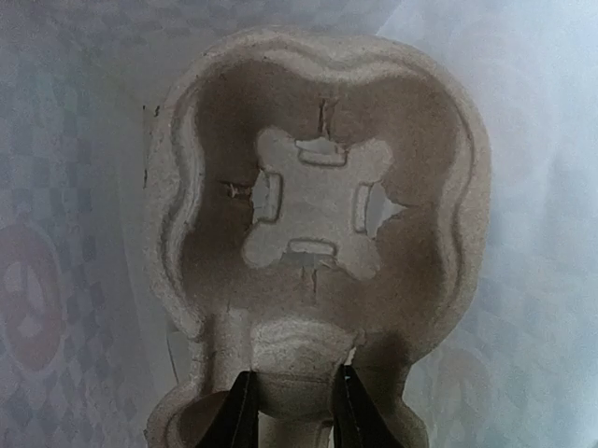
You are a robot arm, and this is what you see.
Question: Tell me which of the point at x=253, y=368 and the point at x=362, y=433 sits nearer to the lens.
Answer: point at x=362, y=433

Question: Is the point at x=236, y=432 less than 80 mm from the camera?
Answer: Yep.

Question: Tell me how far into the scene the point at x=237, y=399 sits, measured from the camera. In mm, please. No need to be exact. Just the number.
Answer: 74

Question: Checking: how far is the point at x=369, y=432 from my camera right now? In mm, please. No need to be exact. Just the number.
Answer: 61

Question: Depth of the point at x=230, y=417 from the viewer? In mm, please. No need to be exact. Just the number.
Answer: 67

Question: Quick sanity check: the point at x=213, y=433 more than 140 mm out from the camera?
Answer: Nope.

